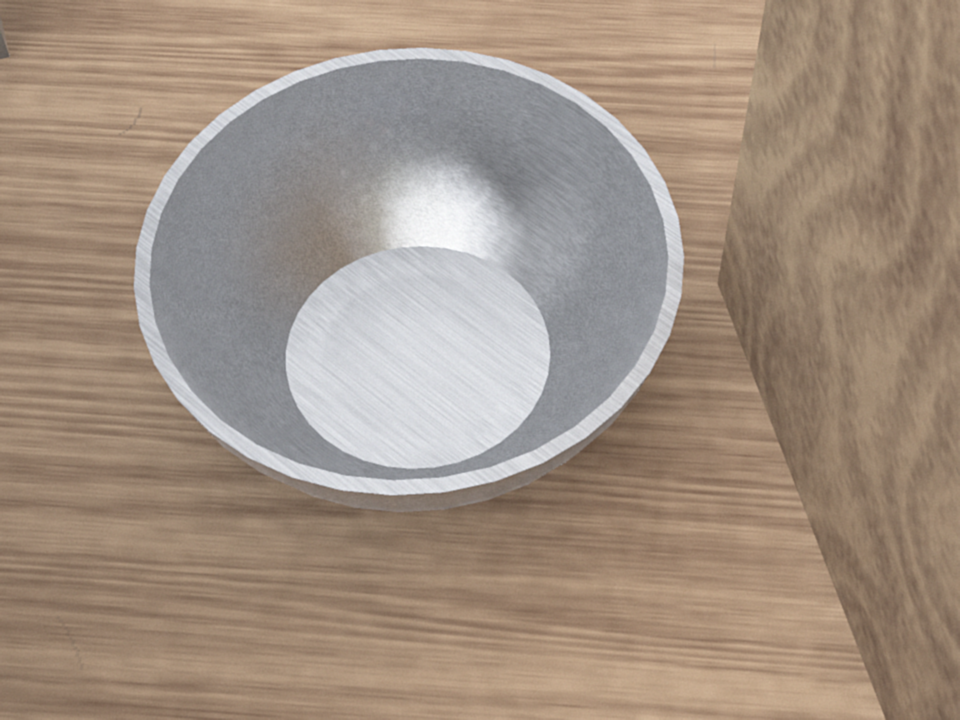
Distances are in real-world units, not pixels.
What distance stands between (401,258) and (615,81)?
7.5 cm

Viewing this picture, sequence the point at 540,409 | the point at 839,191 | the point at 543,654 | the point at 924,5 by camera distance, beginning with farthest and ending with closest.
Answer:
the point at 540,409 > the point at 543,654 > the point at 839,191 > the point at 924,5

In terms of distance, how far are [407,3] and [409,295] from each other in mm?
92

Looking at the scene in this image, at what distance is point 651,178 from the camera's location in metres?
0.347

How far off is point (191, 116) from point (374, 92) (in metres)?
0.062

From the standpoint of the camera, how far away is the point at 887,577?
30.9 centimetres

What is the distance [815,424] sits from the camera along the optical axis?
1.090 ft

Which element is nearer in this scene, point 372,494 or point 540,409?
point 372,494

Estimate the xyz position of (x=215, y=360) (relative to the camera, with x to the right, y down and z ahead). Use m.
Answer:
(-0.054, 0.000, 0.352)

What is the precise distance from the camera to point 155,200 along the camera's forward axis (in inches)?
13.64

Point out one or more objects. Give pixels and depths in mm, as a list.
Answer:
- bowl [409,277]: 380 mm

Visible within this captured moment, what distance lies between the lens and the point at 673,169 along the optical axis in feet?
1.314

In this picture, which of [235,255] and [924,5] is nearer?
[924,5]

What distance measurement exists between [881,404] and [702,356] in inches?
3.27

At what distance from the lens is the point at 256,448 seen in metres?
0.315

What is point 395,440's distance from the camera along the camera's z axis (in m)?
0.358

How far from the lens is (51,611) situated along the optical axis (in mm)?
343

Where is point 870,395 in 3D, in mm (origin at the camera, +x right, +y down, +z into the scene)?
(68, 6, 297)
